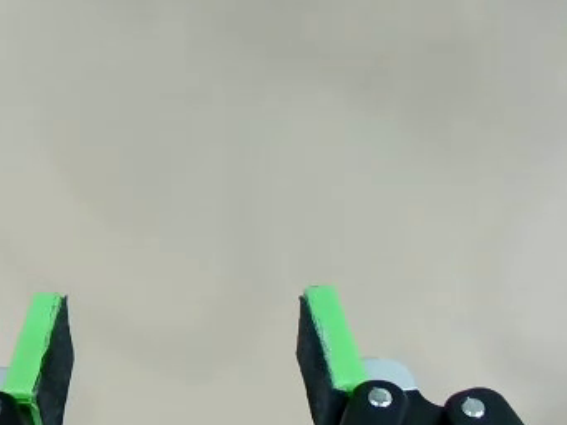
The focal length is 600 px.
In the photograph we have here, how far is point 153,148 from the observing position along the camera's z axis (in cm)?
39.5

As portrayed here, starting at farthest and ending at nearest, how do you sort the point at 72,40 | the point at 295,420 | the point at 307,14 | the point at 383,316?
the point at 307,14 > the point at 72,40 > the point at 383,316 > the point at 295,420

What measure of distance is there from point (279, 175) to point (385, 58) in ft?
0.42

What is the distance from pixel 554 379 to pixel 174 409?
258 millimetres

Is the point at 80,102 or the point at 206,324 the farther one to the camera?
the point at 80,102

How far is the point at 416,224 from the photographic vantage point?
1.330ft

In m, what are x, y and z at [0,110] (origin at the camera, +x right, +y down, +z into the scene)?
(-0.199, -0.071, 0.388)

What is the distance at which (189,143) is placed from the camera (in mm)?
400

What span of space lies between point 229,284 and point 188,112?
12.3cm

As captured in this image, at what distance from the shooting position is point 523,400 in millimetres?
378

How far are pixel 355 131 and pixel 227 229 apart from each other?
0.12 m

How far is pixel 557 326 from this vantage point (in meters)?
0.40

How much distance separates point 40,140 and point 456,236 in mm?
294

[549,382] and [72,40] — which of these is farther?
[72,40]

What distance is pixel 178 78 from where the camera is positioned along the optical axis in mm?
414

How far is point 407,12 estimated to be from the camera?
462 millimetres

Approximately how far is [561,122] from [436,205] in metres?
0.14

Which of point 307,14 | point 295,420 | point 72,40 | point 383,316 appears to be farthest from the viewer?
point 307,14

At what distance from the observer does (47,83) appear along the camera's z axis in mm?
399

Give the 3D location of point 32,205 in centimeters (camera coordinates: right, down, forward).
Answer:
(-16.4, -0.3, 37.1)

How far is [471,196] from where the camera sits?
1.372 feet

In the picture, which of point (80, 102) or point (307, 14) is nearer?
point (80, 102)

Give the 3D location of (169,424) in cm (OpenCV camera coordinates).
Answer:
(-6.4, 12.8, 34.3)
